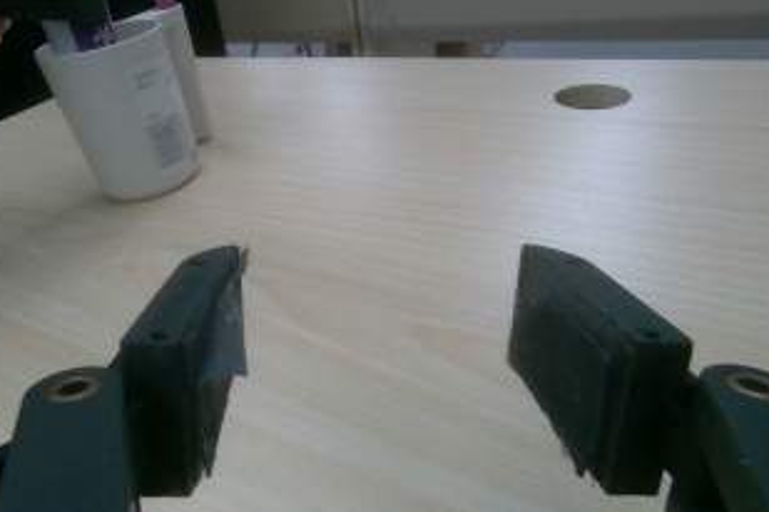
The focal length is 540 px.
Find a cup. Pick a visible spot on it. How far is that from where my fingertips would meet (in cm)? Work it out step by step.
Where the fingertips would meet: at (372, 280), depth ~ 11.2 cm
Cup: at (130, 120), depth ~ 32.1 cm
Forward = object depth - fingertip depth = 32.1 - 11.2 = 20.9 cm
Right of the fingertips ~ -12.7 cm
Down from the fingertips ~ -8.3 cm
Straight-line distance = sqrt(forward**2 + right**2 + down**2) = sqrt(20.9**2 + (-12.7)**2 + (-8.3)**2) = 25.8 cm
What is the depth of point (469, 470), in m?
0.164
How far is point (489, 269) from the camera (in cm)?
24.0
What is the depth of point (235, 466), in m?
0.178
